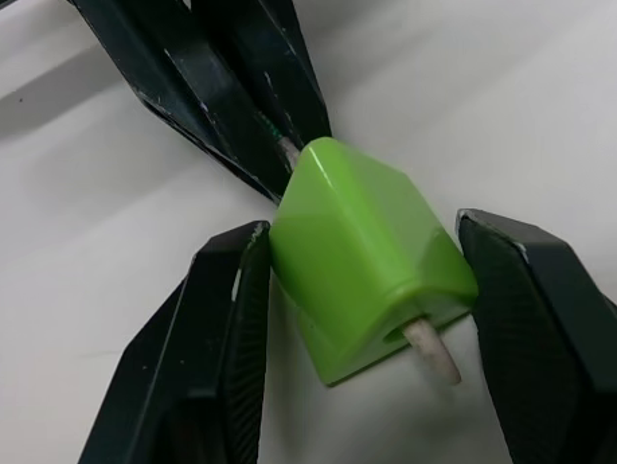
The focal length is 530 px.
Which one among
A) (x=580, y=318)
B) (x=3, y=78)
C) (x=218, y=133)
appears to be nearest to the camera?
(x=580, y=318)

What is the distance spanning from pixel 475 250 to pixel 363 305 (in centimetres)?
2.3

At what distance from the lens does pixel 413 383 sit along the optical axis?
9.4 cm

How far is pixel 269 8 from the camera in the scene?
0.316 feet

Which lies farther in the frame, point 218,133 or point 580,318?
point 218,133

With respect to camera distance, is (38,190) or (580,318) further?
(38,190)

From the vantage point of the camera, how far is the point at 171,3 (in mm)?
98

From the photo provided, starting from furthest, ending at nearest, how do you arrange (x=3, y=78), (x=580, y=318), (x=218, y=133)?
(x=3, y=78), (x=218, y=133), (x=580, y=318)

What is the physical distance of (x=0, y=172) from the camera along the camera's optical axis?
12.3 centimetres

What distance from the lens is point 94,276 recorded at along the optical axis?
10.7 centimetres

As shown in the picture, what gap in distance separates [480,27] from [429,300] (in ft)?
0.248

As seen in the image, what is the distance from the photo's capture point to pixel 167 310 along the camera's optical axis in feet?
0.227

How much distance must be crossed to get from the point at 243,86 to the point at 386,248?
1.71 inches

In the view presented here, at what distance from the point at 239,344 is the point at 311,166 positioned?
31 millimetres

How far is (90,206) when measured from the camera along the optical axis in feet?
0.377

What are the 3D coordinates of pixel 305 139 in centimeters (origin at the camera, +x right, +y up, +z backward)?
(0.0, 1.7, -9.8)

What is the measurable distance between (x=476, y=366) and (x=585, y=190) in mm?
42

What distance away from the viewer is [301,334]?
0.298ft

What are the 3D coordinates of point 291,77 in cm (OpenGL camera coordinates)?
(-0.3, 2.9, -9.6)

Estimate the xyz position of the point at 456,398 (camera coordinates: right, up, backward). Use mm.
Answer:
(25, -28, -91)

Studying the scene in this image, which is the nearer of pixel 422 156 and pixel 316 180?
pixel 316 180

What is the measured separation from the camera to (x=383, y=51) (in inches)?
4.79
